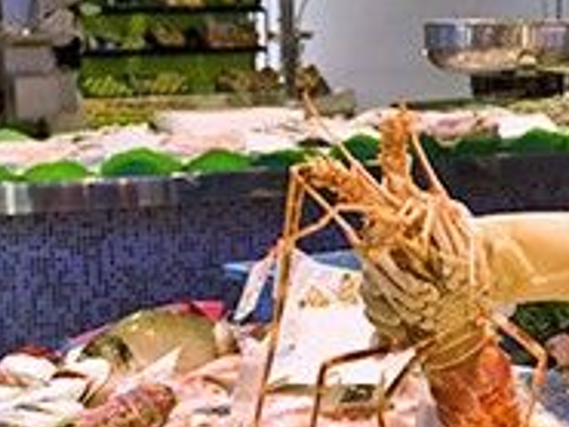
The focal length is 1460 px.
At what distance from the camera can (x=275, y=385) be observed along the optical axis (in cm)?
214

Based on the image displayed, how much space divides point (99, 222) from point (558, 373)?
481 cm

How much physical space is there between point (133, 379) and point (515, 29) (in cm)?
218

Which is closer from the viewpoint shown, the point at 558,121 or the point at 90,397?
the point at 90,397

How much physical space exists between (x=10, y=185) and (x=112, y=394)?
421 cm

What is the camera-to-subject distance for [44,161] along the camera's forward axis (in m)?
6.79

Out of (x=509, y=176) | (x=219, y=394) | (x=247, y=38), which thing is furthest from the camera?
(x=247, y=38)

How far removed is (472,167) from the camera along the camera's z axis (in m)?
7.58

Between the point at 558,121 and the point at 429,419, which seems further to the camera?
the point at 558,121

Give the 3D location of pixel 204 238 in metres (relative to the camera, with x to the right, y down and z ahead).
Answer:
(-0.38, 0.12, 7.09)

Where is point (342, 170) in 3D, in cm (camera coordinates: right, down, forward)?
(6, -4, 146)

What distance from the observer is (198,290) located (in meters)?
7.04

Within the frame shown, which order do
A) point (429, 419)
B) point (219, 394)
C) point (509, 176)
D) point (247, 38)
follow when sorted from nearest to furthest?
point (429, 419), point (219, 394), point (509, 176), point (247, 38)

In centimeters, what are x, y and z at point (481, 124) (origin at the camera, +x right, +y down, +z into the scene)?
(104, -47, 764)

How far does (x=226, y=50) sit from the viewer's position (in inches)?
663

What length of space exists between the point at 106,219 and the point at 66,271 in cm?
31

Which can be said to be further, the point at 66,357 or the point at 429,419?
the point at 66,357

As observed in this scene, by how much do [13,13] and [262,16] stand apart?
30.0ft

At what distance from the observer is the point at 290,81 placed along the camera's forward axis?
9.76 m

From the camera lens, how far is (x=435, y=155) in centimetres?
736

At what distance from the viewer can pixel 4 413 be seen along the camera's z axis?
2.43 m

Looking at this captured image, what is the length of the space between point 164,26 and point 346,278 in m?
15.0

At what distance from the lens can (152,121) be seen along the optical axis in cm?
812
